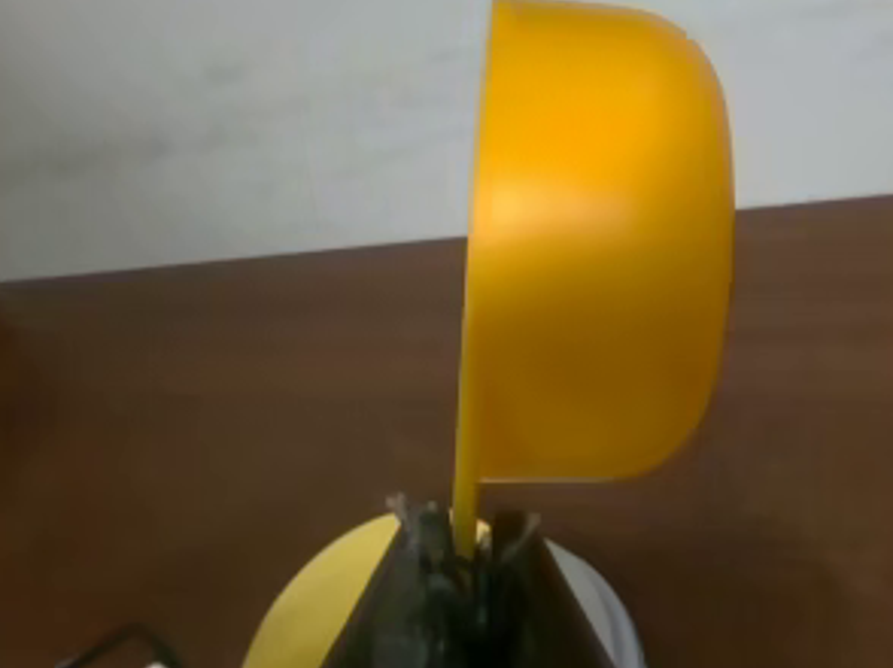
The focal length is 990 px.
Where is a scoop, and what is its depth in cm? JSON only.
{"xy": [602, 186], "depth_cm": 9.4}
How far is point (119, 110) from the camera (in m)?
0.797
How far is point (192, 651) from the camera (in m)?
0.517
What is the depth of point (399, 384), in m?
0.624
